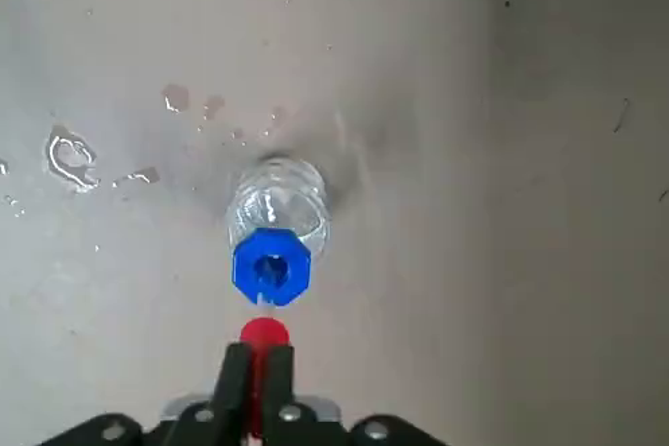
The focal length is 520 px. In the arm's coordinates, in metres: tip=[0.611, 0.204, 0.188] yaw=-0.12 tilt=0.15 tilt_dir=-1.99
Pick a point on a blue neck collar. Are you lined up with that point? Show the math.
Blue neck collar: pixel (271, 267)
Going straight down, the gripper lands at: (270, 321)
Error right in the image ≈ -0.005 m
Error up in the image ≈ -0.004 m
Image right, in the arm's axes = (cos(yaw), sin(yaw)) = (cos(-0.12), sin(-0.12)) = (0.993, -0.120)
Image up, in the arm's axes = (-sin(yaw), cos(yaw)) = (0.120, 0.993)
Move = error right · image right + error up · image up = -0.005 · (0.993, -0.120) + (-0.004) · (0.120, 0.993) = (-0.005, -0.003) m
Goal = tip + move = (0.611, 0.204) + (-0.005, -0.003) = (0.606, 0.201) m
Distance to move = √((-0.005)² + (-0.003)²) = 0.006 m
Lined up (within 0.02 m)? 0.006 < 0.02, so yes
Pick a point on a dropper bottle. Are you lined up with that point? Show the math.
Dropper bottle: pixel (282, 197)
Going straight down, the gripper lands at: (270, 321)
Error right in the image ≈ -0.002 m
Error up in the image ≈ 0.018 m
Image right, in the arm's axes = (cos(yaw), sin(yaw)) = (cos(-0.12), sin(-0.12)) = (0.993, -0.120)
Image up, in the arm's axes = (-sin(yaw), cos(yaw)) = (0.120, 0.993)
Move = error right · image right + error up · image up = -0.002 · (0.993, -0.120) + 0.018 · (0.120, 0.993) = (0.000, 0.018) m
Goal = tip + move = (0.611, 0.204) + (0.000, 0.018) = (0.611, 0.222) m
Distance to move = √(0.000² + 0.018²) = 0.018 m
Lined up (within 0.02 m)? 0.018 < 0.02, so yes
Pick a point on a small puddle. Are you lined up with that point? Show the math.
Small puddle: pixel (70, 159)
Going straight down, the gripper lands at: (270, 321)
Error right in the image ≈ -0.141 m
Error up in the image ≈ 0.025 m
Image right, in the arm's axes = (cos(yaw), sin(yaw)) = (cos(-0.12), sin(-0.12)) = (0.993, -0.120)
Image up, in the arm's axes = (-sin(yaw), cos(yaw)) = (0.120, 0.993)
Move = error right · image right + error up · image up = -0.141 · (0.993, -0.120) + 0.025 · (0.120, 0.993) = (-0.137, 0.042) m
Goal = tip + move = (0.611, 0.204) + (-0.137, 0.042) = (0.474, 0.246) m
Distance to move = √((-0.137)² + 0.042²) = 0.143 m
Lined up (within 0.02 m)? 0.143 ≥ 0.02, so no
